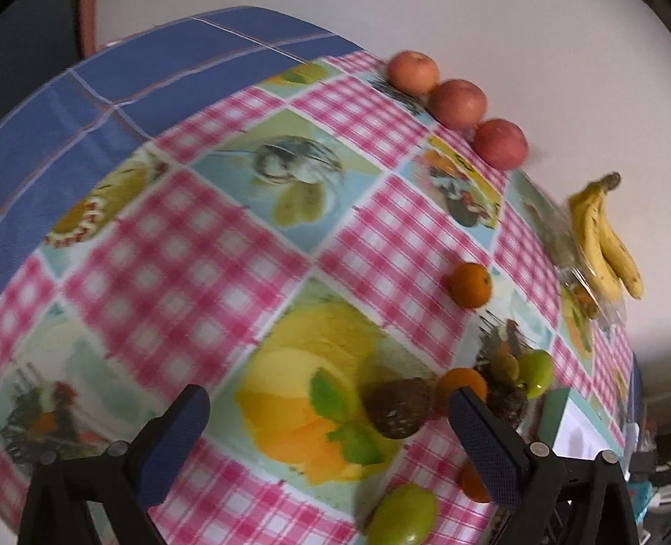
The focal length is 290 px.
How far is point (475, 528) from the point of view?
0.472 feet

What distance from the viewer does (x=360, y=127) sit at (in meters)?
0.259

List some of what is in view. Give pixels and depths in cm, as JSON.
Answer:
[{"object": "dark avocado", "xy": [398, 413], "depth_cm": 14.0}, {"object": "desk", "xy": [209, 262], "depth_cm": 16.4}, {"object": "green fruit", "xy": [400, 520], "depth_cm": 11.0}]

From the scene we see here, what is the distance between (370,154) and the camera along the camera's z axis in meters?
0.247

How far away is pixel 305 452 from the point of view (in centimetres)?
13.9

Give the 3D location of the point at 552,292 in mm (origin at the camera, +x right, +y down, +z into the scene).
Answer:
(254, 16, 271)

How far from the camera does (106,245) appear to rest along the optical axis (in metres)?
0.143

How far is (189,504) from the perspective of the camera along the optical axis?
10.4cm

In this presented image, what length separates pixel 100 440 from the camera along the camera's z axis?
10.0 cm

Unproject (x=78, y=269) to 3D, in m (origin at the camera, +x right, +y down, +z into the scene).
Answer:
(-0.162, -0.007, 0.130)

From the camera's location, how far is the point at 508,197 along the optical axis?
321 millimetres

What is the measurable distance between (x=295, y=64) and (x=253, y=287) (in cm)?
29.0

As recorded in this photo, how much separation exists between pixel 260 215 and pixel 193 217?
45mm

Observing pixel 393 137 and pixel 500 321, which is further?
pixel 393 137

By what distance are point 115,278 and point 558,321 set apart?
40.6 centimetres

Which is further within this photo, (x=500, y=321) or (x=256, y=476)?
(x=500, y=321)

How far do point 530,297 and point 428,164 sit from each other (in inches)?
6.73

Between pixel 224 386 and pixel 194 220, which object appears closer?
pixel 224 386
